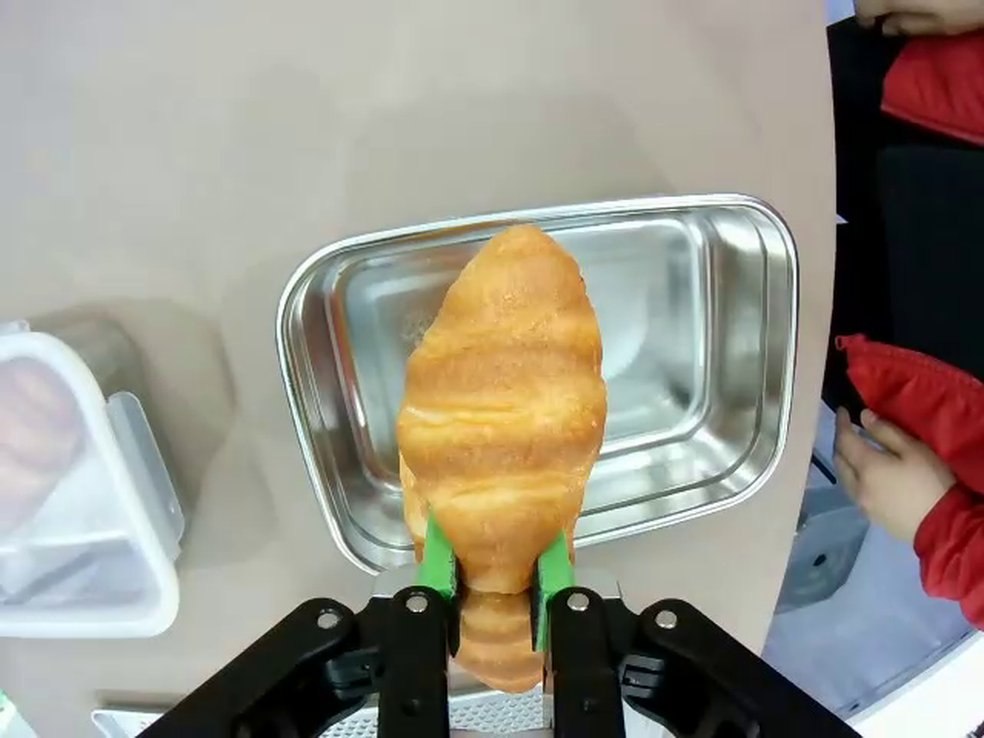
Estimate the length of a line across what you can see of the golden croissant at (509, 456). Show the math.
Real span ~ 4.6 cm
Opposite edges: (399, 439), (591, 470)
Apparent span = sqrt((591 - 399)**2 + (470 - 439)**2) = 194 px
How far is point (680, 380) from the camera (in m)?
0.249
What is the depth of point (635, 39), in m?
0.198
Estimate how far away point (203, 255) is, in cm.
19.9
